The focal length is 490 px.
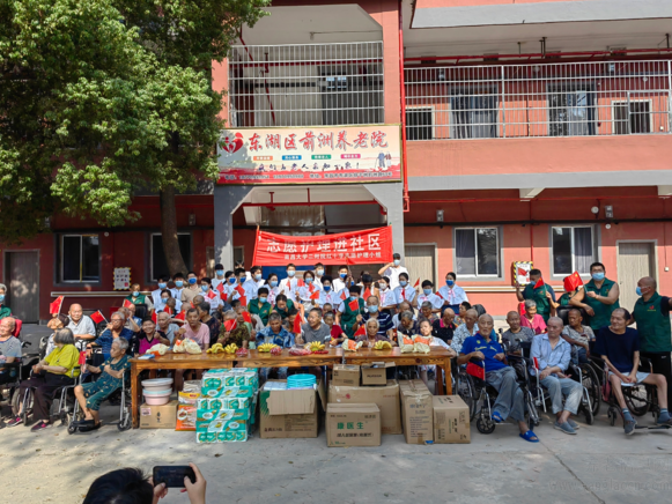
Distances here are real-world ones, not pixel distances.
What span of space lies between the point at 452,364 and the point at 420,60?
33.9ft

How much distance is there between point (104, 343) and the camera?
23.6 ft

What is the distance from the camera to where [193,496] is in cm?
186

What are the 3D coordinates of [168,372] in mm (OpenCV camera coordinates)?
(-2552, 1840, 7520)

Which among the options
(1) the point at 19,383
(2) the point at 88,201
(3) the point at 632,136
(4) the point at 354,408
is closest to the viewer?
(4) the point at 354,408

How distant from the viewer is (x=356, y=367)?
6.24 m

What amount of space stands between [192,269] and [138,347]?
277 inches

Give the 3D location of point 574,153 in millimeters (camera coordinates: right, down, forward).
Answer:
(6020, -2498, 12480)

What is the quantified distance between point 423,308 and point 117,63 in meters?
6.79

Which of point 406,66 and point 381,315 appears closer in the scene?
point 381,315

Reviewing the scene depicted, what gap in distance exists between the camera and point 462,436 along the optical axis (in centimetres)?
550

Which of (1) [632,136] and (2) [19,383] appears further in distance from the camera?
(1) [632,136]

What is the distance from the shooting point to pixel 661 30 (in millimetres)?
13817

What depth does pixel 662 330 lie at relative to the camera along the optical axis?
614 centimetres

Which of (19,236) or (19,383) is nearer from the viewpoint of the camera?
(19,383)

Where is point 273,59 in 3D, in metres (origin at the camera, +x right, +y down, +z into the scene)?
(-1.75, -5.39, 13.77)

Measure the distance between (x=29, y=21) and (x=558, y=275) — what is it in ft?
44.4

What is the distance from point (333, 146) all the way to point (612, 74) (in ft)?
29.9

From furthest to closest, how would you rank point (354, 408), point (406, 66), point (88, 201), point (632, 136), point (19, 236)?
1. point (406, 66)
2. point (632, 136)
3. point (19, 236)
4. point (88, 201)
5. point (354, 408)

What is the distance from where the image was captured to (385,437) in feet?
18.9

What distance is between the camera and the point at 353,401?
592 cm

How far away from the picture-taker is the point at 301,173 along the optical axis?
1111 cm

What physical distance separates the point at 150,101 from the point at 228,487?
22.9 feet
